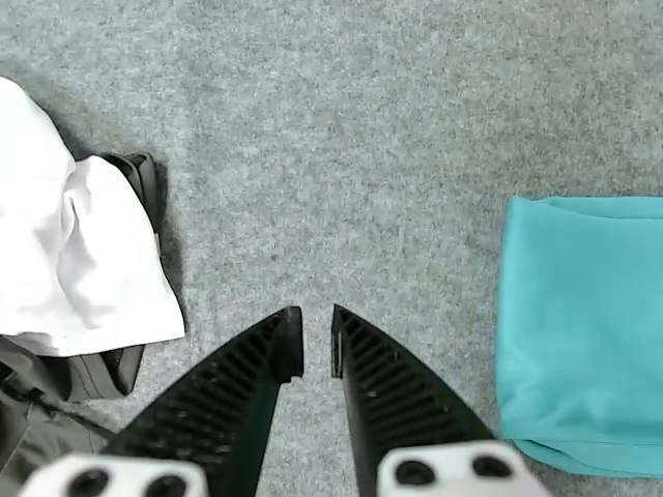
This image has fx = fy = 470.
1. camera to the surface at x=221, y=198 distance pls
11.4 in.
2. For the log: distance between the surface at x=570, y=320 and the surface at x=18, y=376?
13.0 in.
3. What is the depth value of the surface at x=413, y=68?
11.2 in.
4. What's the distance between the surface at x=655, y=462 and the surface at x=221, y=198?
11.7 in.
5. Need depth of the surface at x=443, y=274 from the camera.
11.0 in.
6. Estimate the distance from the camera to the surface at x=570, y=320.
10.8 in.
